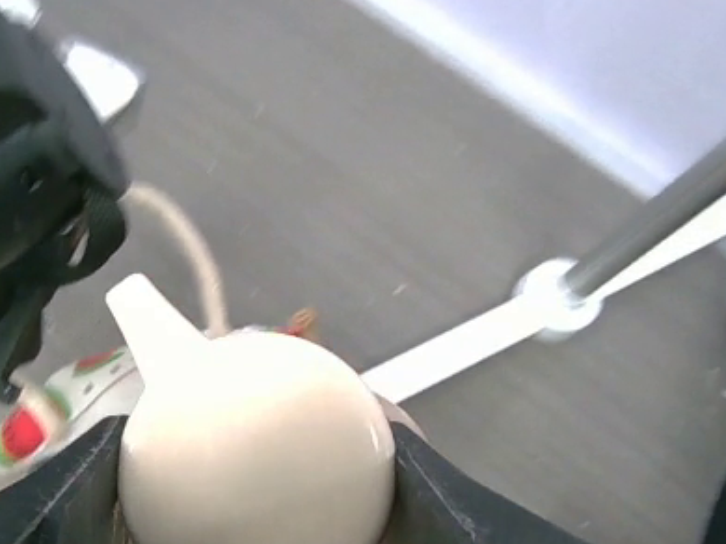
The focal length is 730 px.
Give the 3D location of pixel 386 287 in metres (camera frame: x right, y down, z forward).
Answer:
(0.017, 0.013, 0.578)

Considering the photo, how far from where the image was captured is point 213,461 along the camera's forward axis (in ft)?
0.388

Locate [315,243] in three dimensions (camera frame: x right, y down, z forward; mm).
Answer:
(-39, -22, 587)

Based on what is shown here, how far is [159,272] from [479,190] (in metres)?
0.270

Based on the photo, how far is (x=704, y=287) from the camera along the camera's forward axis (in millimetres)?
619

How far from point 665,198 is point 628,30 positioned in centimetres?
20.9

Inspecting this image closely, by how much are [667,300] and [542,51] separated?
0.748ft

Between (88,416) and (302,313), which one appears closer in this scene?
(88,416)

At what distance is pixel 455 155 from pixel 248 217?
0.184m

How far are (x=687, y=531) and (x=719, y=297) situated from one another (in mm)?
192

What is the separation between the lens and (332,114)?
0.644 metres

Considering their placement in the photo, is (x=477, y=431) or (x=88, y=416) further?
(x=477, y=431)

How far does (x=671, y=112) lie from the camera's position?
613mm

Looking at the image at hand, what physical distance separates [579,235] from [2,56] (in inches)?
20.52

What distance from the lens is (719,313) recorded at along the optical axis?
610mm

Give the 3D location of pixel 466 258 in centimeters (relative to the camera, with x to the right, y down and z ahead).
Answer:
(8.0, -1.0, 60.0)

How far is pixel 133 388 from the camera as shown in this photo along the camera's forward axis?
1.274 ft

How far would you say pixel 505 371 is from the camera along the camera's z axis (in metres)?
0.562

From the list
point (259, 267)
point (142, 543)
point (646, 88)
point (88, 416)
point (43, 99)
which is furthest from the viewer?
point (646, 88)

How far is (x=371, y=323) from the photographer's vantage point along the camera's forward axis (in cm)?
56.3

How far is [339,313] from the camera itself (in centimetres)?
56.3

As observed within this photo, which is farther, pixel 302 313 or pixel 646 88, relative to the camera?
pixel 646 88

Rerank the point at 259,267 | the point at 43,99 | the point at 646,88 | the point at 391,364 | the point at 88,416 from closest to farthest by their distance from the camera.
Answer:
the point at 43,99 → the point at 88,416 → the point at 391,364 → the point at 259,267 → the point at 646,88
